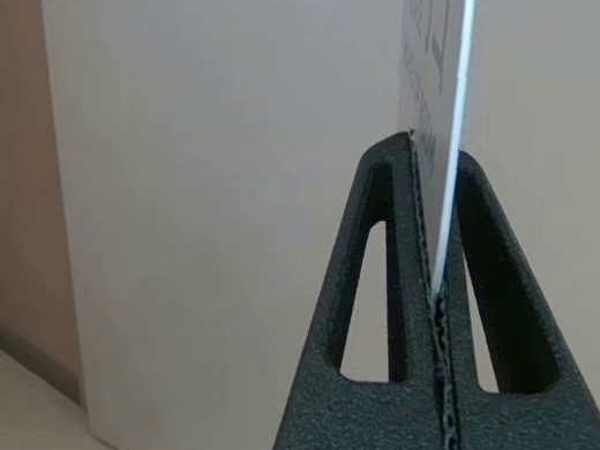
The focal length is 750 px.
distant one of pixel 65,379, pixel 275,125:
pixel 65,379
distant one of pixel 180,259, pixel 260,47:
pixel 180,259
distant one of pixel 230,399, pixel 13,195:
pixel 13,195
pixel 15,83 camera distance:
92.3 cm
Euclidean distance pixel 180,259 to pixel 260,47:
29.4 cm
